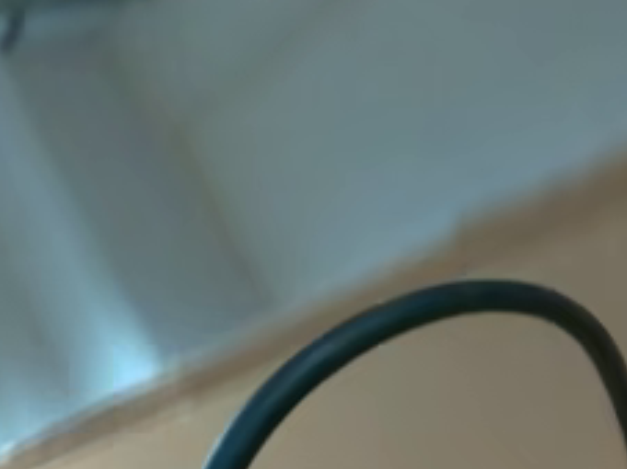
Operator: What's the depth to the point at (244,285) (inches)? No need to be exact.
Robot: 107 in
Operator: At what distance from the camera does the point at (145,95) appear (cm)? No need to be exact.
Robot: 276 cm
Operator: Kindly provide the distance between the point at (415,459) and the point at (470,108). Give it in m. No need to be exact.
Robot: 1.59 m
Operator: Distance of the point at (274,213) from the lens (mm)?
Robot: 2564 mm
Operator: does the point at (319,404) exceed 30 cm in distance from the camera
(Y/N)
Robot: Y
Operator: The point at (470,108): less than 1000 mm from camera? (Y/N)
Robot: N
